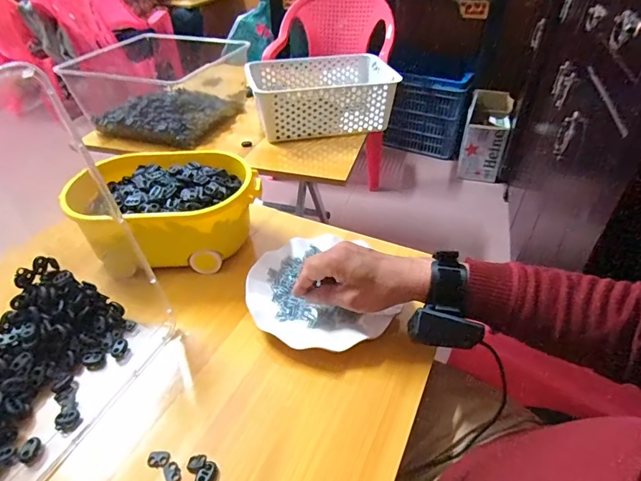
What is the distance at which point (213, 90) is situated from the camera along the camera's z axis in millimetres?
1123

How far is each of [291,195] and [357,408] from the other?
0.980 metres

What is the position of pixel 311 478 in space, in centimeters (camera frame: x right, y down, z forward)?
(-0.8, 21.2, 36.2)

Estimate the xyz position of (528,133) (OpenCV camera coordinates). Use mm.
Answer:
(781, -403, 1525)

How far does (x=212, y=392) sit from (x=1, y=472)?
18.3cm

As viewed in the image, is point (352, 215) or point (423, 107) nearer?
point (352, 215)

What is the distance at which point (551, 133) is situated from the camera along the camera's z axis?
1.546 meters

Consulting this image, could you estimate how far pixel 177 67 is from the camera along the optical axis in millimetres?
2025

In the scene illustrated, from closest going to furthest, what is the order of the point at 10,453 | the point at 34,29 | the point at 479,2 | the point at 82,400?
the point at 10,453, the point at 82,400, the point at 479,2, the point at 34,29

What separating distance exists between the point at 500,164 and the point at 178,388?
1564mm

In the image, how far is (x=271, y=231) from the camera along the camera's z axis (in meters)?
0.629

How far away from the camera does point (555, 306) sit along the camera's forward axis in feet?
1.336

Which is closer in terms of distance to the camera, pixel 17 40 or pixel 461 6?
pixel 461 6

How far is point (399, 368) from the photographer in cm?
42.6

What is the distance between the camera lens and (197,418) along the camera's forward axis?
1.287 feet

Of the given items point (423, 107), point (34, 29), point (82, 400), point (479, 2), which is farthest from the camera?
point (34, 29)

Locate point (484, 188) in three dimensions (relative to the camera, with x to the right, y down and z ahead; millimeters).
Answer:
(662, -211, 1643)

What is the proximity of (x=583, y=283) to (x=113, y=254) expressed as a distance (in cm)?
55.0

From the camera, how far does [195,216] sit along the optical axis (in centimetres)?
48.7

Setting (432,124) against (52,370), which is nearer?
(52,370)

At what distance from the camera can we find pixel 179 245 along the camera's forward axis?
51.3cm

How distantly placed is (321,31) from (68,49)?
135.9 centimetres

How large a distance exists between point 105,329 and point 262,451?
0.746ft
